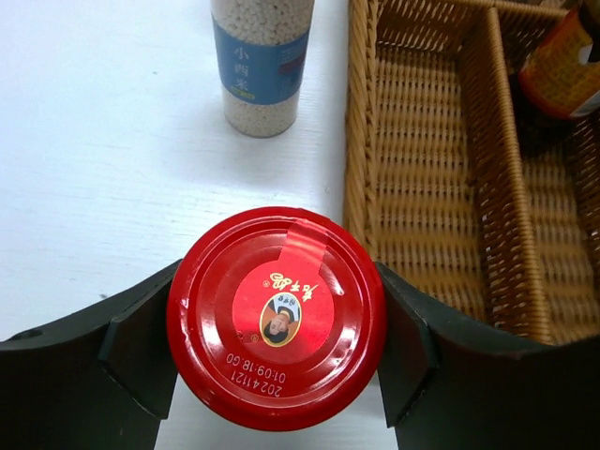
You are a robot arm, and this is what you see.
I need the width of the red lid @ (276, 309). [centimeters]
around 6.2 cm

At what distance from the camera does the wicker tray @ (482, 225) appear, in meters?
around 0.258 m

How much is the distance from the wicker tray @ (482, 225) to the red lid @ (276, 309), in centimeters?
around 20.8 cm

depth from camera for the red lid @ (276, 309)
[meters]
around 0.104 m

